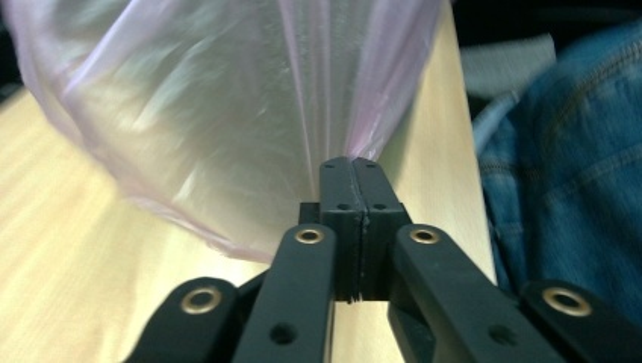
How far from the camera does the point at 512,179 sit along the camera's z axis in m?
0.27

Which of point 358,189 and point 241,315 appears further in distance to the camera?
point 358,189

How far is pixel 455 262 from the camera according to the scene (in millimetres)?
65

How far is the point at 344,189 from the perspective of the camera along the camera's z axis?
9.9 centimetres

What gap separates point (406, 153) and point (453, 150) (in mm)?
39

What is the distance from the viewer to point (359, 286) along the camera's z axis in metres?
0.09

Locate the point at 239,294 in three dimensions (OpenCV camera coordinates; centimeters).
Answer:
(-1.6, 2.2, 6.3)

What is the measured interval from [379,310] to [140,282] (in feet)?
0.56

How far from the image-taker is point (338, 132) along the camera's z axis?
177 mm

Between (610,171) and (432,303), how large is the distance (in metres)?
0.19

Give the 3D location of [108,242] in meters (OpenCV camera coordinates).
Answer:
(-0.174, 0.050, 0.267)

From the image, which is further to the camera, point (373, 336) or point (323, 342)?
point (373, 336)

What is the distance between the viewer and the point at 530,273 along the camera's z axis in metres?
0.22

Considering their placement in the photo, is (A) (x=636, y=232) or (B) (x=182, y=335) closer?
(B) (x=182, y=335)

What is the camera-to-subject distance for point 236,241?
215 mm

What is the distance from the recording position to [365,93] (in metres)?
0.17

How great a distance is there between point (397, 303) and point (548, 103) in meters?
0.24

